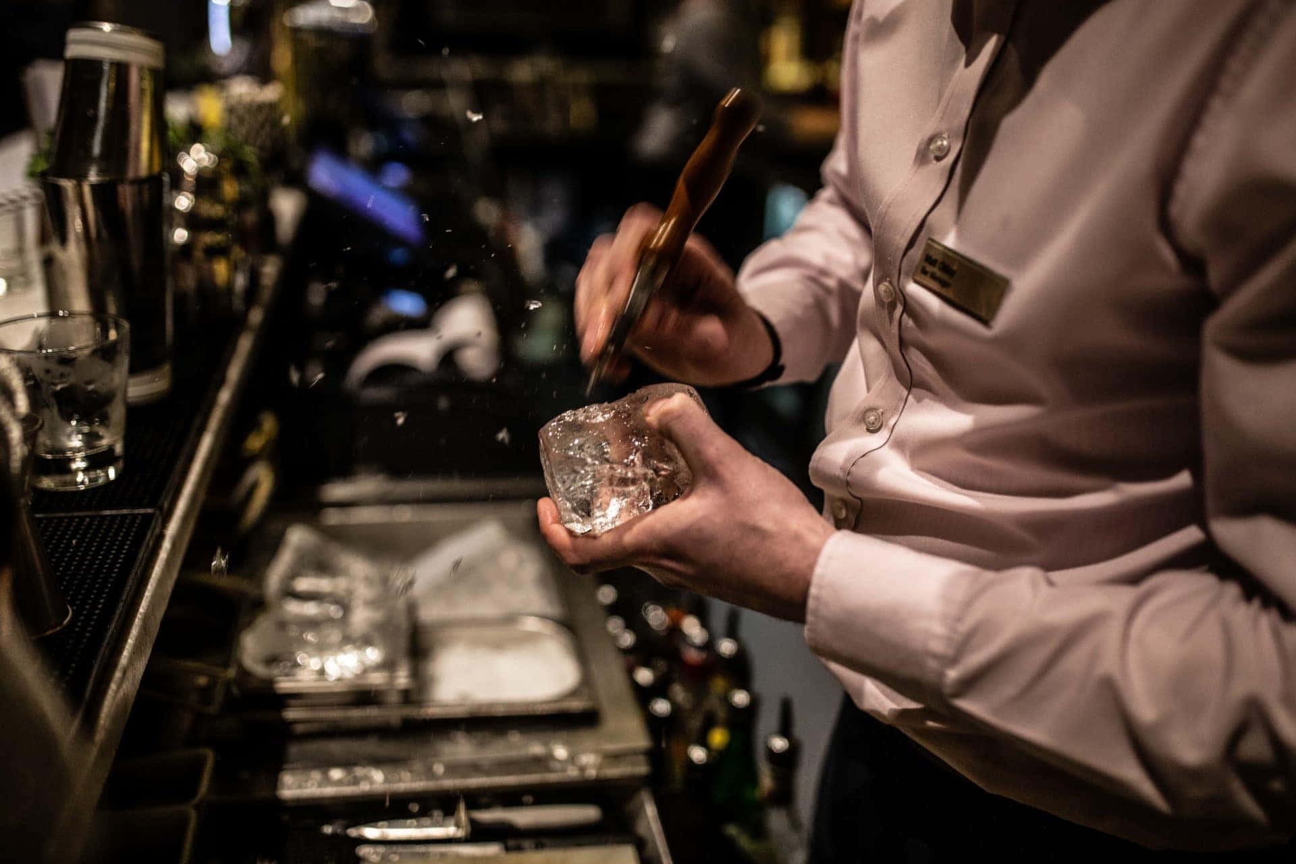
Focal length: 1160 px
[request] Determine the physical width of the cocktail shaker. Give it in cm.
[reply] Around 9.0 centimetres
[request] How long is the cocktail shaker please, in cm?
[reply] Around 28.0 centimetres
